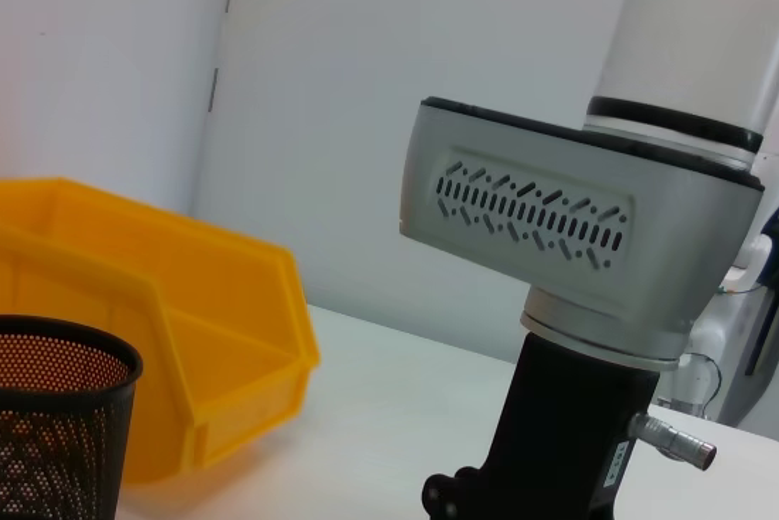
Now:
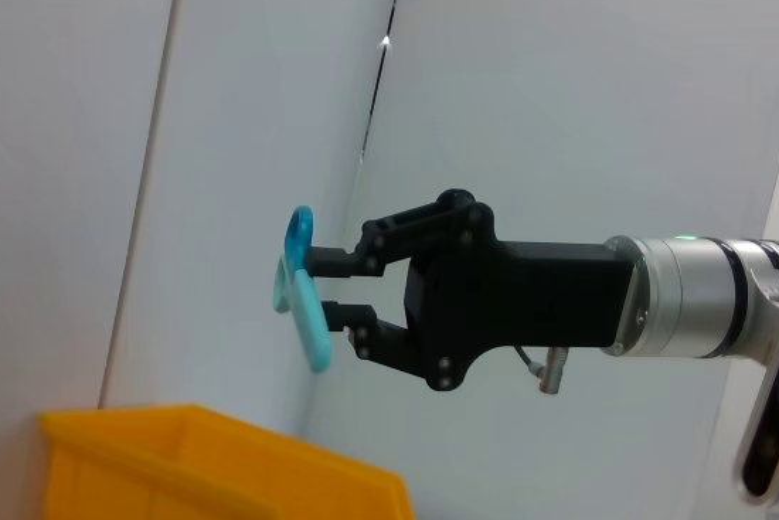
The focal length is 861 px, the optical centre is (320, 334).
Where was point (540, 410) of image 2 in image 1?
hidden
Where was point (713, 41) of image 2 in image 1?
out of view
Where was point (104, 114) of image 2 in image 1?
out of view
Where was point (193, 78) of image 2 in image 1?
out of view
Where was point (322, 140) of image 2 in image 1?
out of view
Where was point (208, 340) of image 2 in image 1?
[76, 106]
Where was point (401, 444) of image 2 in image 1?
[293, 223]
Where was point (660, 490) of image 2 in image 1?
hidden
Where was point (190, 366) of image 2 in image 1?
[56, 135]
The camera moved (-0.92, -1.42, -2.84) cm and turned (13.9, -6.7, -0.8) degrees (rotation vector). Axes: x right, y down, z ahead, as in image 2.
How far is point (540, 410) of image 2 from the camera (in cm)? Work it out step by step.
Match in image 1: hidden, so can't triangulate
Depth: about 84.6 cm
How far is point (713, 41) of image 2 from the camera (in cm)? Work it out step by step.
Match in image 1: out of view, so can't triangulate
Depth: about 78.4 cm
